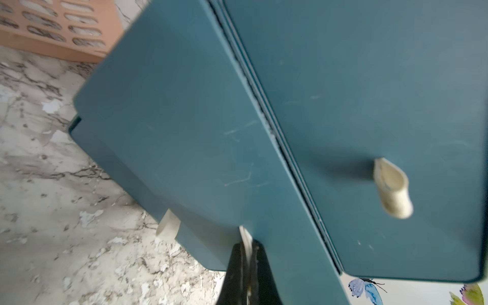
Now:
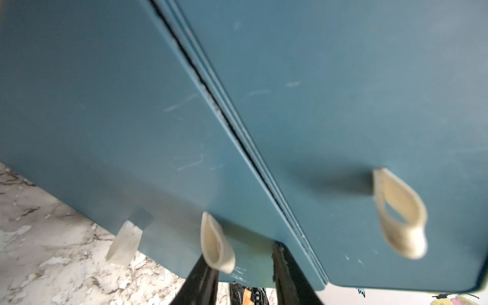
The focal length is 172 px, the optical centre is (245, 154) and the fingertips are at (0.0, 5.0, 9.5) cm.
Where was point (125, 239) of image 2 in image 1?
[170, 220]
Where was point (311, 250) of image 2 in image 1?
[327, 235]
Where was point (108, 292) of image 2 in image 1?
[152, 272]
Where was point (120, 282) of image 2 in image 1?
[160, 266]
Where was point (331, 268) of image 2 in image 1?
[344, 254]
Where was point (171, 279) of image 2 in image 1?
[199, 270]
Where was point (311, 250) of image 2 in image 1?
[327, 234]
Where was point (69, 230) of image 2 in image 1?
[127, 217]
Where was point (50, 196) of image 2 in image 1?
[117, 188]
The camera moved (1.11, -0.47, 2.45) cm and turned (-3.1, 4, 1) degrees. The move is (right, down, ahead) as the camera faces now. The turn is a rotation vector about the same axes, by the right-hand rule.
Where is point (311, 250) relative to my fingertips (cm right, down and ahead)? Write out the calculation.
In image 1: (327, 235)
Lens distortion: small
Without the rotation = (327, 235) rotated by (3.1, -4, -1) degrees = (312, 220)
Shift in y = 220 − 250 = -30 px
Pixels from centre = 220 − 154 = 66 px
Depth = (focal length × move down − pixels from centre × move ahead) ÷ shift = (172 × (-0.47) − 66 × 2.45) ÷ (-30) = (-80.84 − 161.7) ÷ (-30) = -242.54 ÷ (-30) = 8.1 cm
Right of the camera ≈ 3.1 cm
Down from the camera ≈ 4.2 cm
Offset = (right, down, depth) − fingertips = (3.1, 4.2, 8.1) − (0.0, 5.0, 9.5) = (3.1, -0.8, -1.4) cm
Between the fingers? maybe
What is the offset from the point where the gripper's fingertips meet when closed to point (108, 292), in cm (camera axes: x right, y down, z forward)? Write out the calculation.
In image 1: (152, 272)
Lens distortion: small
Without the rotation = (152, 272) rotated by (3.1, -4, -1) degrees = (142, 265)
Shift in x = 142 − 108 = 34 px
Pixels from centre = 142 − 245 = -103 px
Depth = (focal length × move right − pixels from centre × move ahead) ÷ shift = (172 × 1.11 − (-103) × 2.45) ÷ 34 = (190.92 − (-252.35)) ÷ 34 = 443.27 ÷ 34 = 13.0 cm
Right of the camera ≈ -10.5 cm
Down from the camera ≈ 9.8 cm
Offset = (right, down, depth) − fingertips = (-10.5, 9.8, 13.0) − (0.0, 5.0, 9.5) = (-10.5, 4.8, 3.5) cm
Between the fingers? no
